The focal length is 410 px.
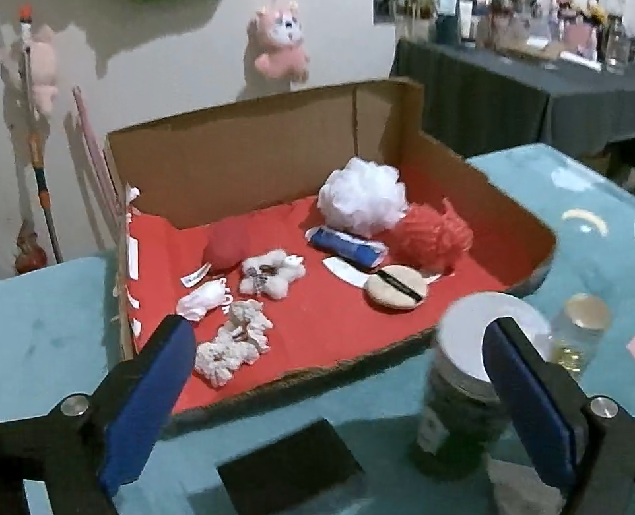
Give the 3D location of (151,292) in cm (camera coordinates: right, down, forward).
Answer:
(-15.0, 3.4, 34.7)

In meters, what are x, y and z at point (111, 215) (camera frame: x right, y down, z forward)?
(-0.697, -0.127, 1.251)

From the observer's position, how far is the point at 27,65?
78.5 centimetres

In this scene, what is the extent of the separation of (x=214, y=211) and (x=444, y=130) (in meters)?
0.94

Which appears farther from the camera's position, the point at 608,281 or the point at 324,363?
the point at 608,281

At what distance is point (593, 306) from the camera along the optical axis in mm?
242

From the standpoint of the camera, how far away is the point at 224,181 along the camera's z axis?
0.45 metres

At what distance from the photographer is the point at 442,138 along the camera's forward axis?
1195 mm

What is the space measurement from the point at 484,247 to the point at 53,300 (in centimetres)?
47.1

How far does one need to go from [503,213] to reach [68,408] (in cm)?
39.1

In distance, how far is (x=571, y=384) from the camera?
7.6 centimetres

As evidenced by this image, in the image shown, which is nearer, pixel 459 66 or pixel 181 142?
pixel 181 142

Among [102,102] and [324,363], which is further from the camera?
[102,102]

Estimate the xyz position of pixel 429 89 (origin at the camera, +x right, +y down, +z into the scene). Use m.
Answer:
(0.352, -0.526, 1.172)

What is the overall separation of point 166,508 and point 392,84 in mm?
484

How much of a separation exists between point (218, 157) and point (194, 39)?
0.83m

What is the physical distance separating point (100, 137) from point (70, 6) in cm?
41.7

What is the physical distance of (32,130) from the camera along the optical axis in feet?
2.86

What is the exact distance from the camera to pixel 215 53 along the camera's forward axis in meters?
1.08

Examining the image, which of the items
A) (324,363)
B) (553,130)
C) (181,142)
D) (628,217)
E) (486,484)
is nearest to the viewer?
(486,484)

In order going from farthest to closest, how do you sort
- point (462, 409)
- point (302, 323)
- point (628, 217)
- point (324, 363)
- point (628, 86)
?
point (628, 86) → point (628, 217) → point (302, 323) → point (324, 363) → point (462, 409)

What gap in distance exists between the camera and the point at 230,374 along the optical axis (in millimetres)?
290

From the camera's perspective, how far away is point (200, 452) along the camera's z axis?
10.31 inches
